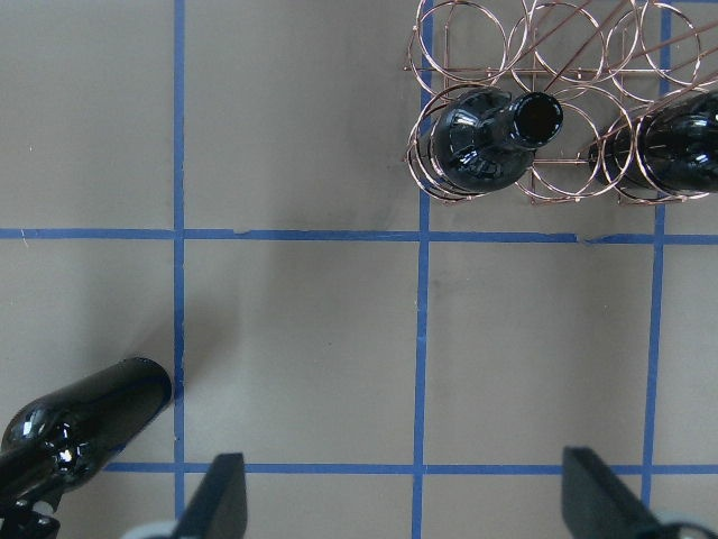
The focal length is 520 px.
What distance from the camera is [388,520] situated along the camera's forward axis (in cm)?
53.7

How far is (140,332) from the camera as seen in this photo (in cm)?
52.4

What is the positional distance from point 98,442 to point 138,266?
0.635ft

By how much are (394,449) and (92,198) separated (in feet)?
1.291

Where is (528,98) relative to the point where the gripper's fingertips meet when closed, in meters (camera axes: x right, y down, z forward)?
(0.073, -0.144, 0.104)

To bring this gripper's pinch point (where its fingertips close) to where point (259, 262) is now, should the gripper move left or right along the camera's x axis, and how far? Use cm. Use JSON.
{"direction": "left", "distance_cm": 11.3}

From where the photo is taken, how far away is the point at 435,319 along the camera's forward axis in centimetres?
52.6

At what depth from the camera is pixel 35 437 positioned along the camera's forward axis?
1.171ft

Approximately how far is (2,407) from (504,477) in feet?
1.697

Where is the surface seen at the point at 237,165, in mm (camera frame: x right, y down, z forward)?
(-122, -103, 515)

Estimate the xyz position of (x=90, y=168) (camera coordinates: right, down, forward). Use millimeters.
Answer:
(-267, -99, 514)

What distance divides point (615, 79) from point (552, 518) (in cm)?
44.0

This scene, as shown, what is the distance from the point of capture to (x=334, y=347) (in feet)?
1.728

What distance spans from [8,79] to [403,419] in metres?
0.517

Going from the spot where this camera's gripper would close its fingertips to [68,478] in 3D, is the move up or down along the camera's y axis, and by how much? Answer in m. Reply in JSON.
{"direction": "down", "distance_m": 0.088}

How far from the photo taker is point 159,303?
0.523 meters

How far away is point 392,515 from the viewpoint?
21.14 inches

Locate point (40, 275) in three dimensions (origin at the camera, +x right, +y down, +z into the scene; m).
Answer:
(-0.320, 0.006, 0.520)

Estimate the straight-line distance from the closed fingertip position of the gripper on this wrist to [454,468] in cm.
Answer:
41.1

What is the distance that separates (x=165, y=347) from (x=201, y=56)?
11.40 inches

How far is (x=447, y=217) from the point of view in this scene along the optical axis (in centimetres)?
52.0

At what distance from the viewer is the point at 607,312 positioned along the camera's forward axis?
52.7 centimetres
